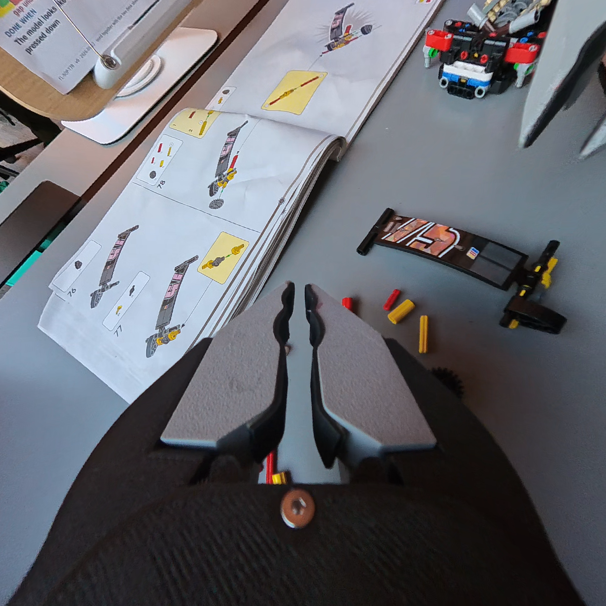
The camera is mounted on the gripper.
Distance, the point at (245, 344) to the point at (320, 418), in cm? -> about 3.5 cm
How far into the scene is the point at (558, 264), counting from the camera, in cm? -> about 16.8 cm
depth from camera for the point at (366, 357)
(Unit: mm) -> about 87 mm
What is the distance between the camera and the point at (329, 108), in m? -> about 0.273 m
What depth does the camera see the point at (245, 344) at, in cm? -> about 9.2 cm
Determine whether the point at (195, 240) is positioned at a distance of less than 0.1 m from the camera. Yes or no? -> no
